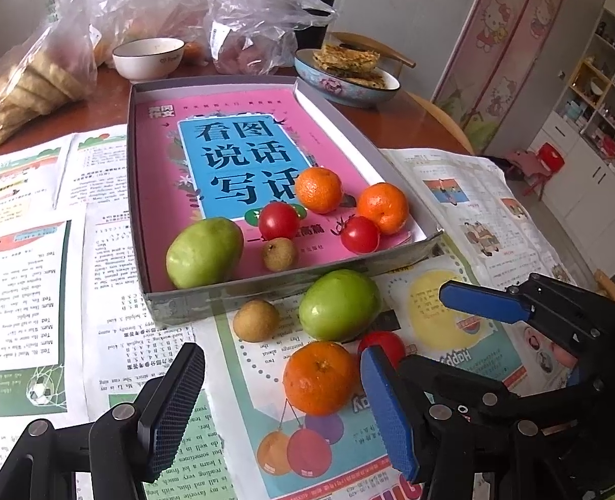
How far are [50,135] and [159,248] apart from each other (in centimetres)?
26.2

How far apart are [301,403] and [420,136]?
45.0 centimetres

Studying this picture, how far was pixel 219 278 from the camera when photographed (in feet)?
0.548

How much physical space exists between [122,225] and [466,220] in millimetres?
356

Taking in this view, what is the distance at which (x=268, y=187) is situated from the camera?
26.5 centimetres

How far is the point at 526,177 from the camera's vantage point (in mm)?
2306

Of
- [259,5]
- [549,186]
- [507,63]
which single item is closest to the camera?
[259,5]

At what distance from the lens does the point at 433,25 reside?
117.4cm

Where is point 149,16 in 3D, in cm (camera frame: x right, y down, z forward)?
(-24.5, -38.6, 35.5)

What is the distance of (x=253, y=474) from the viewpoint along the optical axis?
134 millimetres

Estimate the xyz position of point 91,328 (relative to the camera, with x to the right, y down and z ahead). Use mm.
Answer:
(-135, 48, 159)

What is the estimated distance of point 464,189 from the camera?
381 mm

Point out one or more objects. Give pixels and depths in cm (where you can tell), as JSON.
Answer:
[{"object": "tomato", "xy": [385, 343]}, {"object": "white bowl", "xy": [146, 57], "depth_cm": 32.8}, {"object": "green fruit", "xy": [205, 252], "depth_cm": 16.2}, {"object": "grey box lid", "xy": [286, 278], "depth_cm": 18.0}, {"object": "small brown fruit", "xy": [280, 254], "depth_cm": 19.5}]

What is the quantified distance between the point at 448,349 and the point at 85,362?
25.2 cm

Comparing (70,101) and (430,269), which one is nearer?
(430,269)

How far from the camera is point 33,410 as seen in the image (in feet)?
0.368

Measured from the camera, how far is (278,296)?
19.9 cm

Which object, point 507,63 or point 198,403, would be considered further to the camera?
point 507,63
